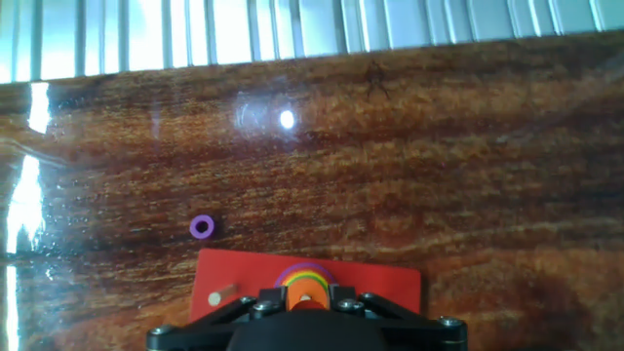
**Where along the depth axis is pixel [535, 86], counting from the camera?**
0.383 metres

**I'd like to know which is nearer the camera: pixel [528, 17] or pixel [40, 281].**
Pixel [40, 281]

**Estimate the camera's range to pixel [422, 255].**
0.353 metres

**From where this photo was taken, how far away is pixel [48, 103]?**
0.378 metres

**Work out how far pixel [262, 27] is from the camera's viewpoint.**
0.397 metres

